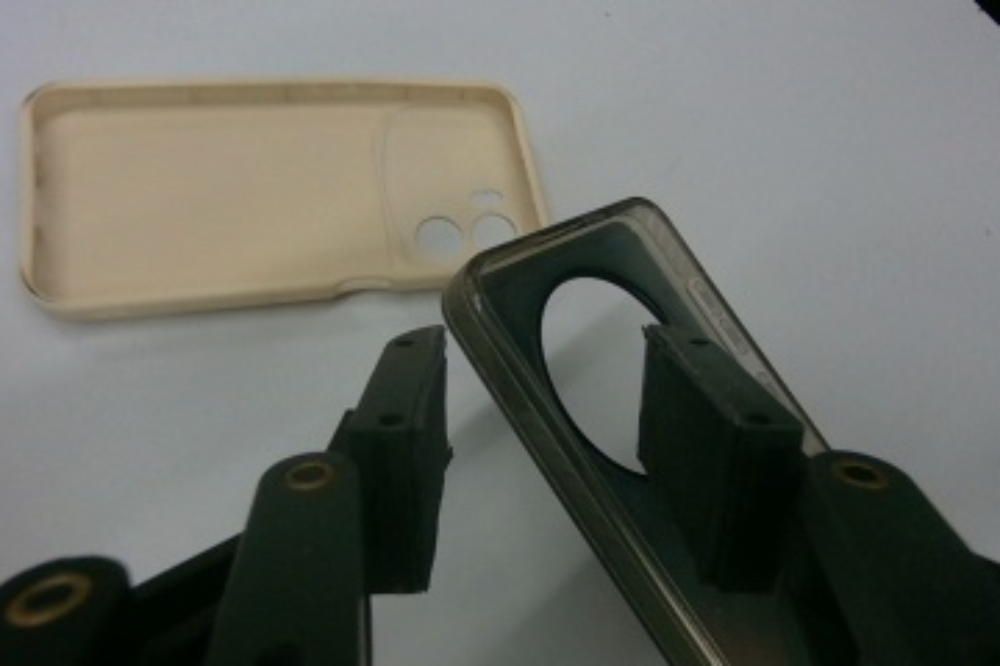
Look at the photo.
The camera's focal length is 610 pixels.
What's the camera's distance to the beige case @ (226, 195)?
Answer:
Roughly 20.6 centimetres.
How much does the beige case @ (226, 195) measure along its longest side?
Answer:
Roughly 17.1 centimetres.
